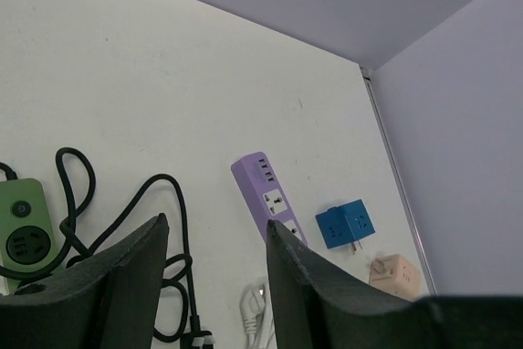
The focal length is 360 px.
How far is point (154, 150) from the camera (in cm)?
47.5
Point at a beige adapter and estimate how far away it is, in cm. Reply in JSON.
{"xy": [394, 276], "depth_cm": 56.9}
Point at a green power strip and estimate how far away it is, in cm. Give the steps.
Position in the image: (22, 222)
Opposite edges: (13, 180), (32, 271)
Apparent size = √((32 - 13)² + (271 - 180)²) = 93 px
Physical size ≈ 9.0 cm
Depth = focal length × physical size / apparent size = 360 × 9.0 / 93 = 34.8 cm
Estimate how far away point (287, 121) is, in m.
0.646
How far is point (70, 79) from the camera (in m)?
0.446
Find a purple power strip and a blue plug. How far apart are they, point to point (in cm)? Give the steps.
Purple power strip: pixel (256, 180), depth ≈ 51.3 cm
Blue plug: pixel (344, 224), depth ≈ 55.1 cm
Offset across the image ≈ 15.4 cm
Depth offset = 55.1 - 51.3 = 3.8 cm
Straight-line distance = √(offset across the image² + depth offset²) = √(15.4² + 3.8²) = 15.9 cm
